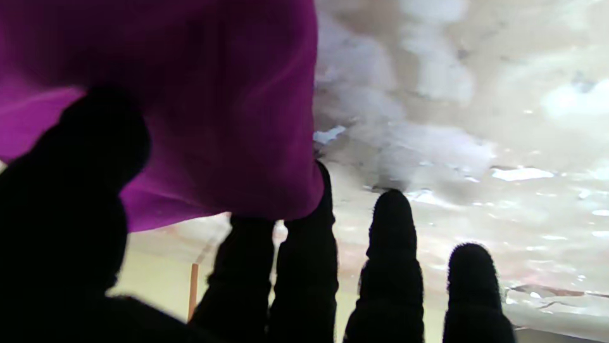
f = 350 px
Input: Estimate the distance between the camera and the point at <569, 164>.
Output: 127 mm
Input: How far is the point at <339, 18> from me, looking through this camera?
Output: 92 mm
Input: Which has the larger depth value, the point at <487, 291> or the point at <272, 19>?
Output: the point at <487, 291>
